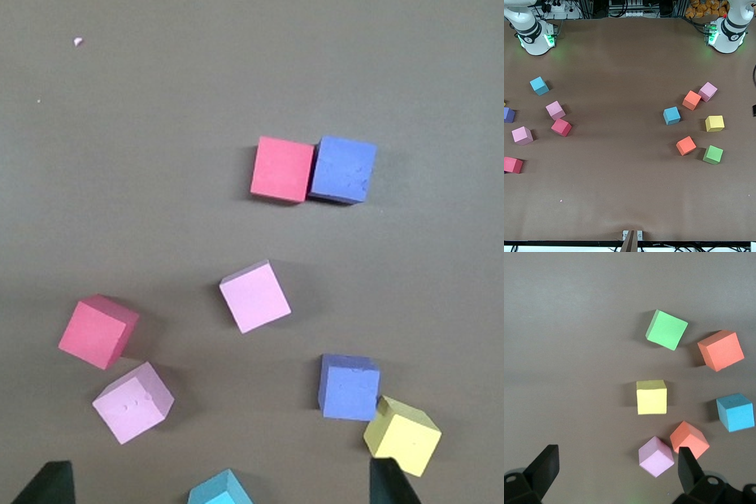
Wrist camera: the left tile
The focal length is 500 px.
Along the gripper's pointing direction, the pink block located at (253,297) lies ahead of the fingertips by 15.1 in.
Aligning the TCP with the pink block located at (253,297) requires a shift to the right.
